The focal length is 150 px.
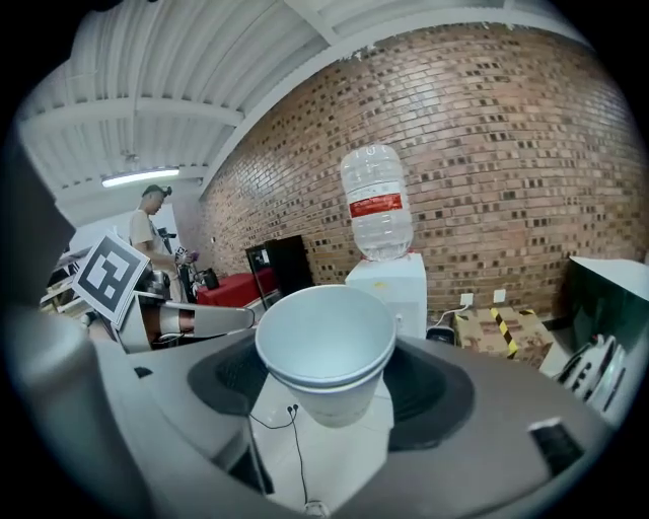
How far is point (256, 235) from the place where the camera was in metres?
1.796

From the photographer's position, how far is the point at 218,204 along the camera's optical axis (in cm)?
218.5

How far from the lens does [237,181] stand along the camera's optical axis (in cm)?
170.9

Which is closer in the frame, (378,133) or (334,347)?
(334,347)

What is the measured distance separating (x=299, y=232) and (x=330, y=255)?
1.210ft

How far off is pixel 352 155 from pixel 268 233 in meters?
1.401

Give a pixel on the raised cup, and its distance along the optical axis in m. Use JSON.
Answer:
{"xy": [326, 349], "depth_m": 0.094}

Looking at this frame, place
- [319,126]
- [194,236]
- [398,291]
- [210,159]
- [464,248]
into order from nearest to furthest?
[398,291] < [464,248] < [319,126] < [210,159] < [194,236]

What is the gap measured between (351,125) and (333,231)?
0.804 meters

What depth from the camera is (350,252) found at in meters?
1.185

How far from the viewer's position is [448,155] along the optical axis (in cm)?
63.6

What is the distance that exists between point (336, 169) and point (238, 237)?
1745 millimetres

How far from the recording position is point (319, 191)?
115.3cm

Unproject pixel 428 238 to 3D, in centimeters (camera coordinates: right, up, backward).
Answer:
(64.4, 12.1, -85.6)

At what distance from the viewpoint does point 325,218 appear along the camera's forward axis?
1212 mm

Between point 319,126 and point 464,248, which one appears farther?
point 319,126

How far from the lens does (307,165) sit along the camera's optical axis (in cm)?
113.3

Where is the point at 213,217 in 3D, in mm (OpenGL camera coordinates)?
(-2121, 761, -2443)
